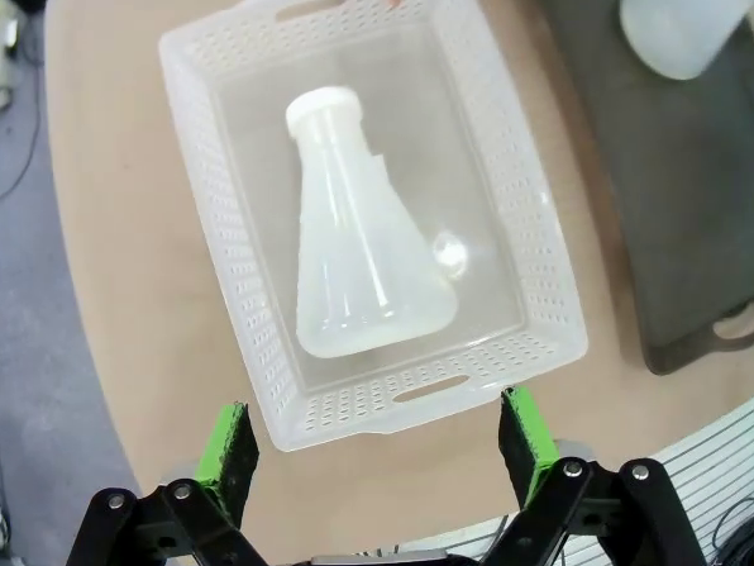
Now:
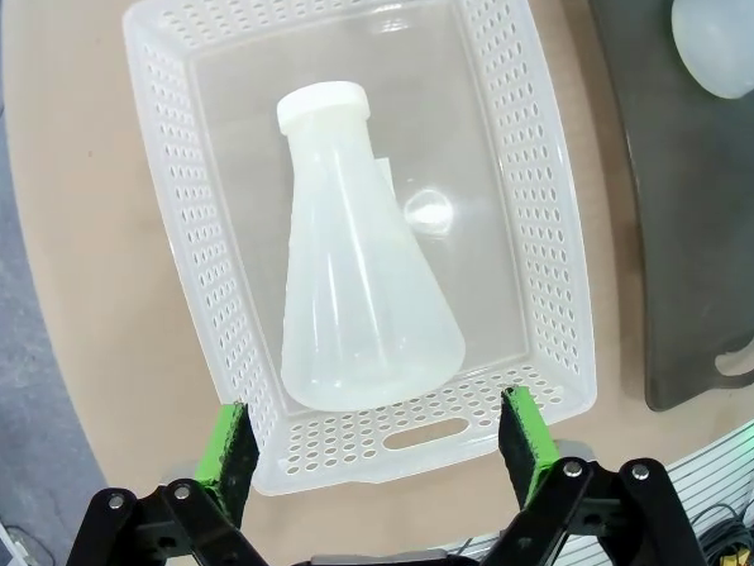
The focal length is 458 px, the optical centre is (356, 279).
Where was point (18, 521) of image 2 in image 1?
[42, 563]
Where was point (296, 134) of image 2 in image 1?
[302, 133]
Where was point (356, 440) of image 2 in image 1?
[367, 400]
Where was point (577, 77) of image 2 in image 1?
[541, 77]
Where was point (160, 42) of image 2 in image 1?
[188, 67]
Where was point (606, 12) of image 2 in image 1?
[562, 19]
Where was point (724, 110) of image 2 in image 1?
[684, 94]
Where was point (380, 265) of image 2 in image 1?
[376, 228]
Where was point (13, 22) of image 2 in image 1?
[55, 58]
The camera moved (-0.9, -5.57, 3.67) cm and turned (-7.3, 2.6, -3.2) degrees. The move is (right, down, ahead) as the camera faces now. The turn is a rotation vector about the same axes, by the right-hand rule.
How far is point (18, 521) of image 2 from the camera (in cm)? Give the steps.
Match in image 1: (42, 563)
Lens distortion: too large to triangulate
Depth by eye ≈ 126.3 cm
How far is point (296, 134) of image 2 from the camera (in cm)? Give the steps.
Match in image 1: (302, 133)
Lens distortion: small
Corrected for the turn = (302, 133) rotated by (7.3, -2.6, 3.2) degrees = (288, 61)
Parallax in y = 61 − 134 = -73 px
Pixels from centre = 61 − 279 = -218 px
Depth = (focal length × move down − pixels from centre × move ahead) ÷ parallax = (458 × (-5.57) − (-218) × 3.67) ÷ (-73) = (-2551.06 − (-800.06)) ÷ (-73) = -1751 ÷ (-73) = 24.0 cm
